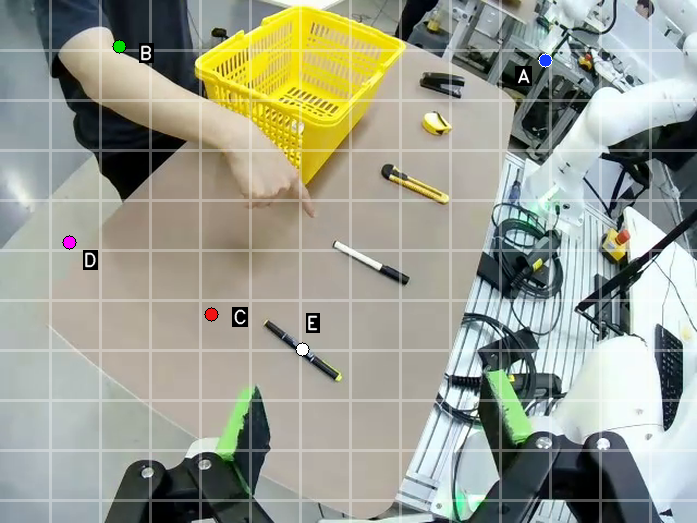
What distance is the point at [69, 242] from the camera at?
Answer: approx. 1455 mm
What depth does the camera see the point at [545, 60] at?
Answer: approx. 1946 mm
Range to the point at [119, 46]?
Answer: approx. 581 mm
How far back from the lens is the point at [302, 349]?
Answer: approx. 540 mm
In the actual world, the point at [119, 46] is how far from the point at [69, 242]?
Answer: approx. 1231 mm
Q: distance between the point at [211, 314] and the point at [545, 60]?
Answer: approx. 2369 mm
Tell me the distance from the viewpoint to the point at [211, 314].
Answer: approx. 543 mm
